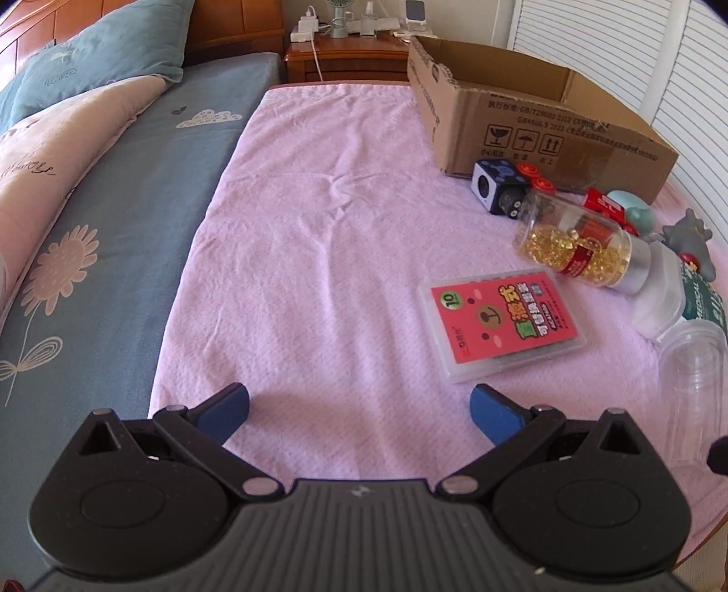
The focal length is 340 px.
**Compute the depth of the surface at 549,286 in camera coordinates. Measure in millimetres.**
176

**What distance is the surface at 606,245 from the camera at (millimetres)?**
163

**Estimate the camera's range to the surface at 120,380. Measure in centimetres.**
23.3

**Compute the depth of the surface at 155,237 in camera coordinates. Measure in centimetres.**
33.0

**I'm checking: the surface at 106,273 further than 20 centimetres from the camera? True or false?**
true

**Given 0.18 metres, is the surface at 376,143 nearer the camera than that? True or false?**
false

